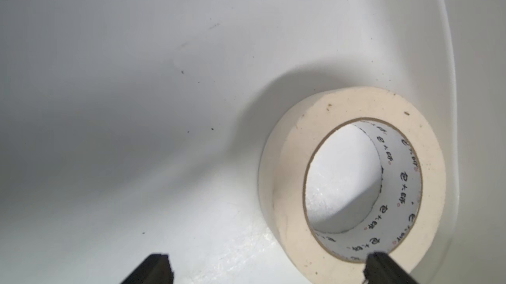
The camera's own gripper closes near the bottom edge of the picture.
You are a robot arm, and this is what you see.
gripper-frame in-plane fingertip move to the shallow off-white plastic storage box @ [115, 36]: Left: 9 centimeters, then up: 6 centimeters.
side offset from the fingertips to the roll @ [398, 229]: Right: 8 centimeters.
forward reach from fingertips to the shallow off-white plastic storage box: 10 centimeters.
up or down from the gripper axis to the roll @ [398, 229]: Down.
